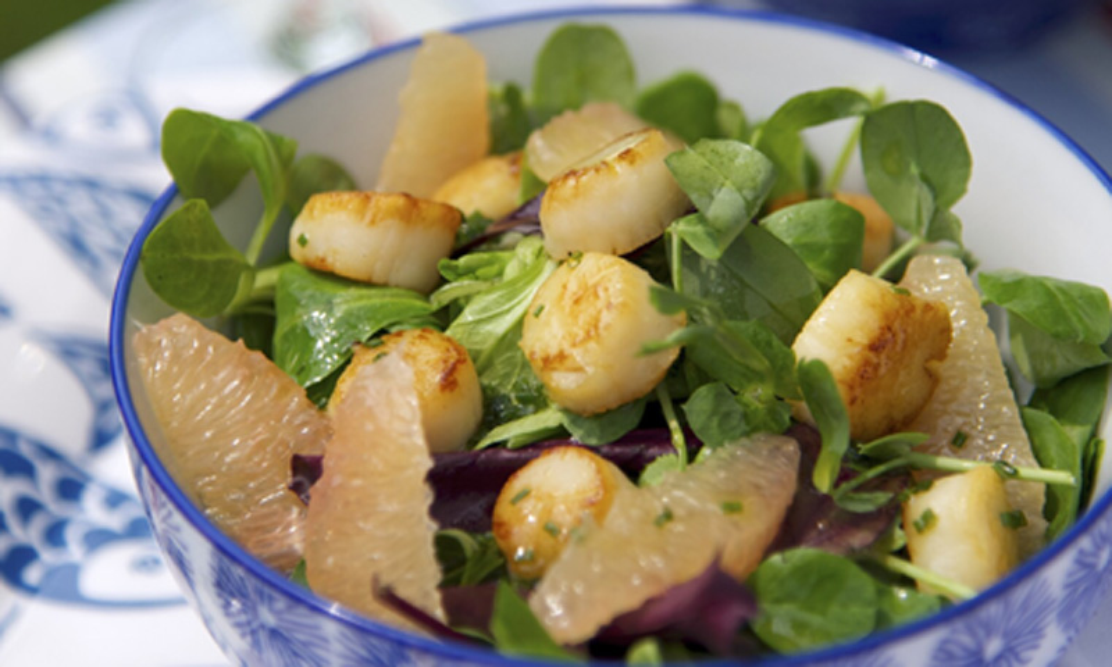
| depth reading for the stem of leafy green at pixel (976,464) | 29.3 centimetres. |
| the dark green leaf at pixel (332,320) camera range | 32.9 centimetres. |
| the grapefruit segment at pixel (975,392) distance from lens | 30.9 centimetres. |
